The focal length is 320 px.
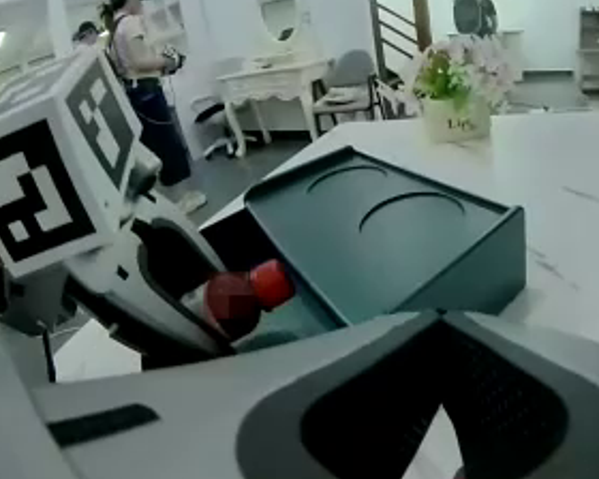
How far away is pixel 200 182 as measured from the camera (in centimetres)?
303.9

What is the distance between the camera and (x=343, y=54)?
7.886 ft

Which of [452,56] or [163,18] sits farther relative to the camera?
[163,18]

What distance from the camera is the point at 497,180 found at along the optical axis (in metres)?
0.354

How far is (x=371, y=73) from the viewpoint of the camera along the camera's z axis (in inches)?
86.59

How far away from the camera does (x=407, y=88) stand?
0.499 m

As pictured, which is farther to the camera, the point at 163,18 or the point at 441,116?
the point at 163,18

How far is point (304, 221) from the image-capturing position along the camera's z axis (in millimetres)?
292

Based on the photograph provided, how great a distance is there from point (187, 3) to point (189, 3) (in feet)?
0.080

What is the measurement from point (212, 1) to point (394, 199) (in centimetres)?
368.7

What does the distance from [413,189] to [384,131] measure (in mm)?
410

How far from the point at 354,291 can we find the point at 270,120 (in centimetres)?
328.3

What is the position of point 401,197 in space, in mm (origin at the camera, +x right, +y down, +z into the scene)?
(85, -34, 271)

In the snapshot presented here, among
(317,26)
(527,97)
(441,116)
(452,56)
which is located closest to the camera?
(452,56)

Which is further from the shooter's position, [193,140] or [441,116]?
[193,140]

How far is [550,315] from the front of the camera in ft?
0.638

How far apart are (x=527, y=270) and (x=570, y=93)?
13.036 ft

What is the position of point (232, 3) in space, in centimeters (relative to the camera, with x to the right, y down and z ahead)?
(-83.7, -218.7, 281.9)

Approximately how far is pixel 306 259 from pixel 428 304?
10.0cm

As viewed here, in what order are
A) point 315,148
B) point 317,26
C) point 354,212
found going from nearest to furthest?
point 354,212 < point 315,148 < point 317,26

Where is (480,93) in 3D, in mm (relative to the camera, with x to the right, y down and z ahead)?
(257, -215, 394)

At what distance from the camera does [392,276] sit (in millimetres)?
201

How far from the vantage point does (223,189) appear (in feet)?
9.035
